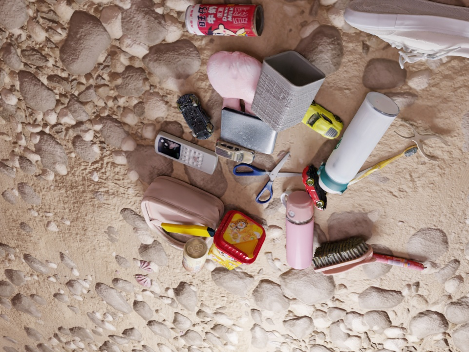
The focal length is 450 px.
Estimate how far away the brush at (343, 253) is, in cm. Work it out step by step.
Edges: (312, 263), (372, 248)
Real size across the line of sight ≈ 14.6 cm
Apparent size = √((372 − 312)² + (263 − 248)²) = 62 px
Depth = focal length × real size / apparent size = 450 × 14.6 / 62 = 106.0 cm
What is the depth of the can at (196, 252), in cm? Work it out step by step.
Edges: (195, 237), (195, 272)
Real size across the line of sight ≈ 8.7 cm
Apparent size = 272 − 237 = 35 px
Depth = focal length × real size / apparent size = 450 × 8.7 / 35 = 111.9 cm
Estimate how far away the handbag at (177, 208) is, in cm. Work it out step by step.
Edges: (144, 192), (216, 228)
Real size across the line of sight ≈ 20.5 cm
Apparent size = √((216 − 144)² + (228 − 192)²) = 80 px
Depth = focal length × real size / apparent size = 450 × 20.5 / 80 = 115.3 cm
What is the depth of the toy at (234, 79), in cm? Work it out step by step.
Edges: (234, 51), (235, 110)
Real size across the line of sight ≈ 11.4 cm
Apparent size = √((235 − 234)² + (110 − 51)²) = 59 px
Depth = focal length × real size / apparent size = 450 × 11.4 / 59 = 86.9 cm
